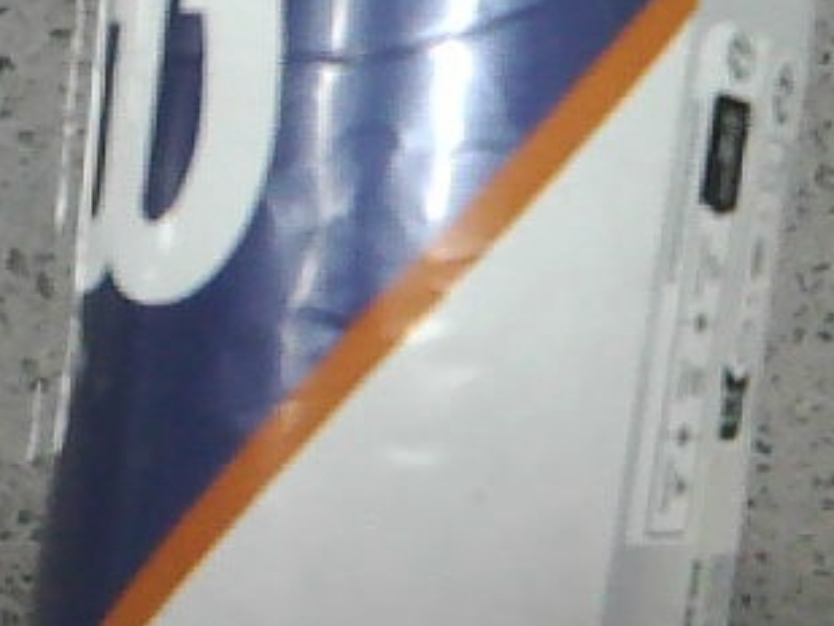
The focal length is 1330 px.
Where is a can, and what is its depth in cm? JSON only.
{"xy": [446, 90], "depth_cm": 9.1}
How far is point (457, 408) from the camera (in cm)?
9.3
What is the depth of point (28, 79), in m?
0.16
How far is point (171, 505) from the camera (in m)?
0.10
